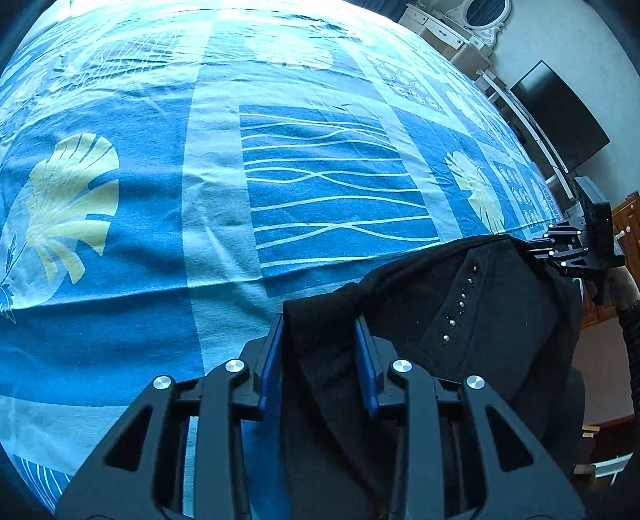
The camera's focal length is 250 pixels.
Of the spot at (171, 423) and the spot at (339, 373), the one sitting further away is the spot at (339, 373).
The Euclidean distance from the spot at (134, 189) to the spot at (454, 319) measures 22.5 cm.
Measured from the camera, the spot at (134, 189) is 11.5 cm away.
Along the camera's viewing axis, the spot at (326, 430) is 9.2 cm out.
